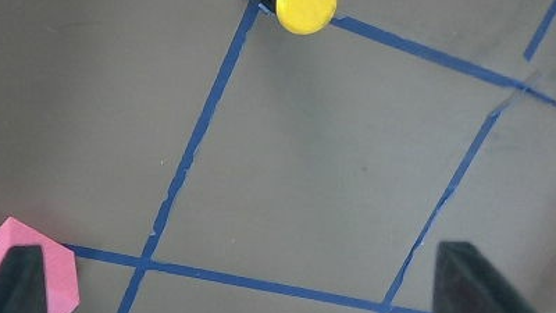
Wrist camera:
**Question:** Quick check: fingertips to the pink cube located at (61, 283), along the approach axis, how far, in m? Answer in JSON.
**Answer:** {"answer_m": 0.268}

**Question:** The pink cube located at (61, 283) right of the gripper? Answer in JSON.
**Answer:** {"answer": false}

